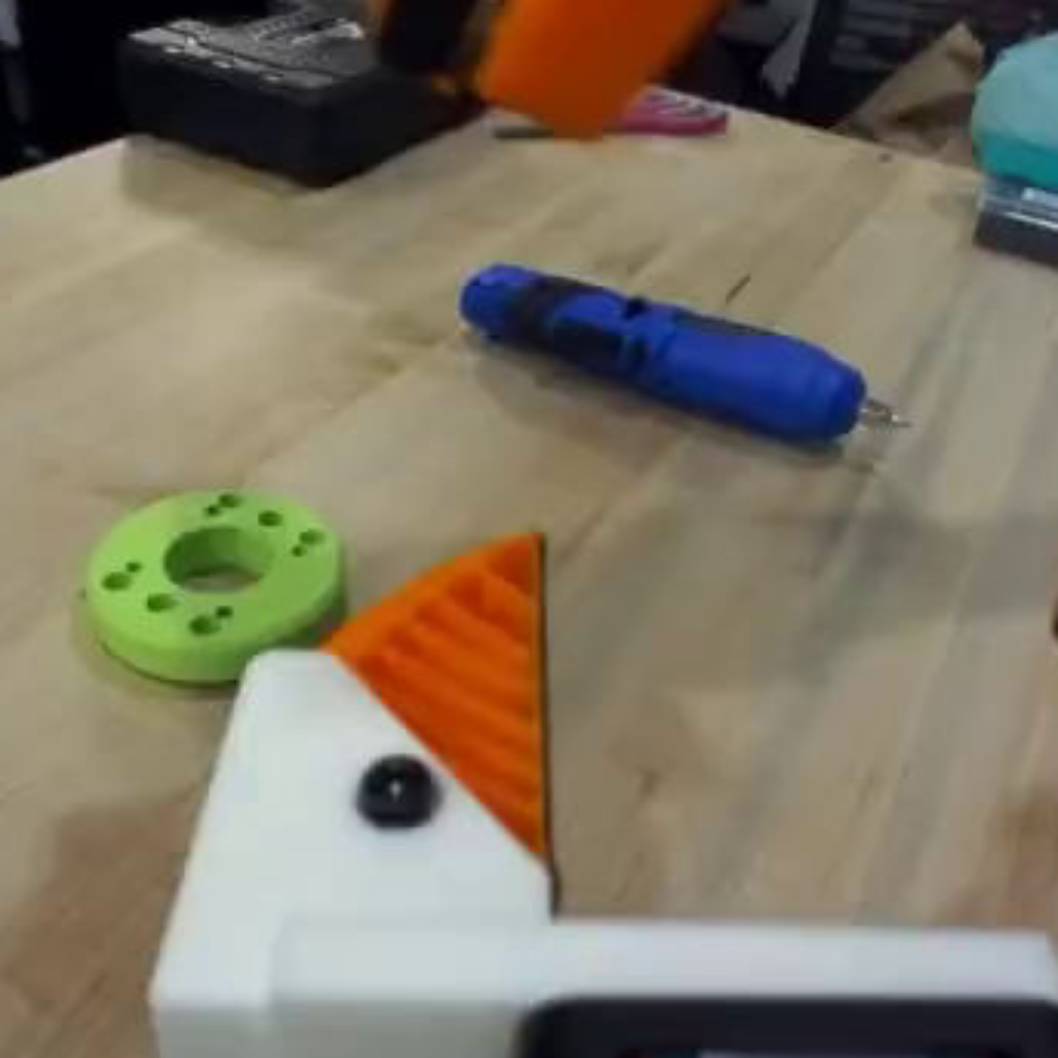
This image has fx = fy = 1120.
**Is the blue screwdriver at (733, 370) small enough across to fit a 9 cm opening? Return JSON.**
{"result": true}

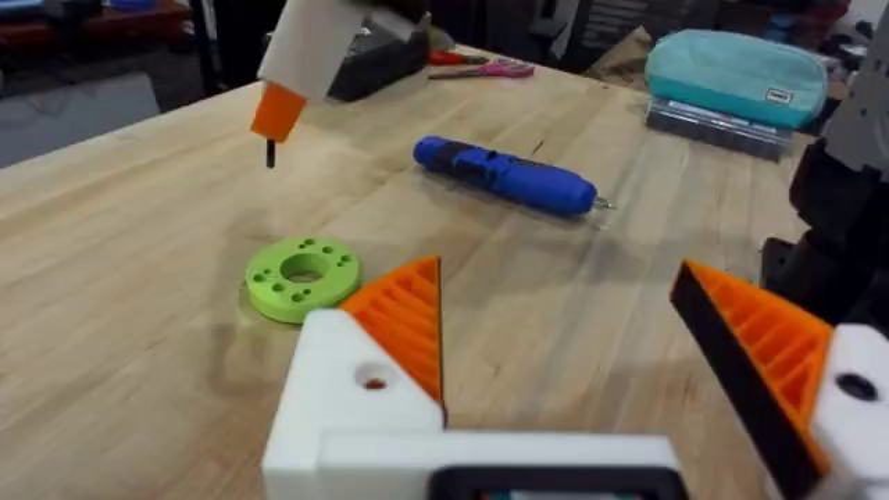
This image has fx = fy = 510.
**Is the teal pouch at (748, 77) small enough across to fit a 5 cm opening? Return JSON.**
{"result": false}

